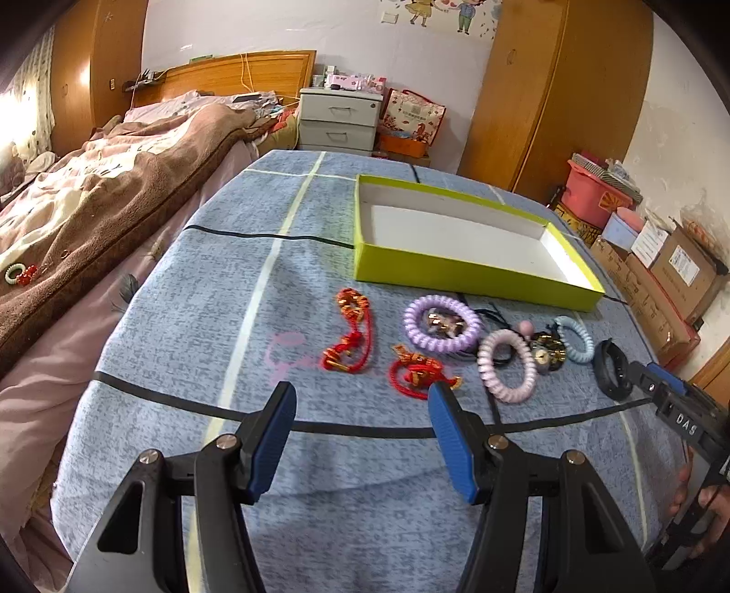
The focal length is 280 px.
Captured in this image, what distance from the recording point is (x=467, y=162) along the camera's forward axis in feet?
4.828

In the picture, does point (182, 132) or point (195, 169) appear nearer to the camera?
point (195, 169)

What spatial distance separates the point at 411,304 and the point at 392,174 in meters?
0.283

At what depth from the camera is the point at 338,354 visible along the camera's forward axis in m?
0.161

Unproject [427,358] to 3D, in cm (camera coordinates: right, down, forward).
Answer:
(4.0, 2.7, 16.4)

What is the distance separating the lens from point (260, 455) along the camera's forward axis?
70 millimetres

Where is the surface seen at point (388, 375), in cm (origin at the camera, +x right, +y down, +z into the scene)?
(1.7, 3.6, 16.2)

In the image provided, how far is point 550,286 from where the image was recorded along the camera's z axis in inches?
8.43

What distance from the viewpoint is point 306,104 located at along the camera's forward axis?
3.425 feet

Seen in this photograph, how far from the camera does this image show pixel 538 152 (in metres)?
0.840

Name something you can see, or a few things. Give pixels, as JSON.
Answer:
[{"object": "black band", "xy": [612, 369]}, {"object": "pink coil ring", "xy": [506, 365]}, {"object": "brown blanket", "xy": [114, 183]}, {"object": "small bead ring", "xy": [15, 274]}, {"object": "purple coil ring", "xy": [442, 322]}, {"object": "light-blue coil ring", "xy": [575, 339]}]

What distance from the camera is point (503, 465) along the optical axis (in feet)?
0.209

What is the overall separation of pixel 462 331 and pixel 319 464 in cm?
12.3

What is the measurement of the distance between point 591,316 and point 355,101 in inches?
51.59

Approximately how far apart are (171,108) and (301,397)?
6.241 feet

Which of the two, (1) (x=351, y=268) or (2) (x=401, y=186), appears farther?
(2) (x=401, y=186)

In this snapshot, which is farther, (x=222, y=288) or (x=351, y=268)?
(x=351, y=268)

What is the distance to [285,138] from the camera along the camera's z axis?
3.515 ft
